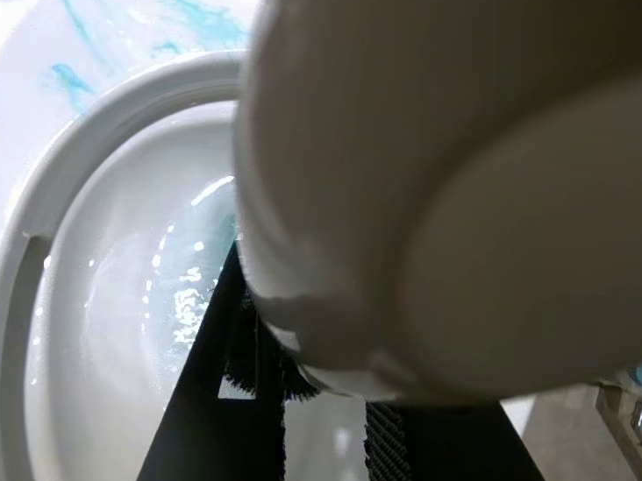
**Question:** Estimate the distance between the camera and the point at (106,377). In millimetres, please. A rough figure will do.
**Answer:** Maybe 428 millimetres.

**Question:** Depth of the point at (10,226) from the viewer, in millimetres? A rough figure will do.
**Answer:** Looks like 319 millimetres.

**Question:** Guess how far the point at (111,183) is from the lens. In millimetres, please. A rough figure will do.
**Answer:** It's 405 millimetres away.

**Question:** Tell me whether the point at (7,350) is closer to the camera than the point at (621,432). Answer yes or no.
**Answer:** Yes

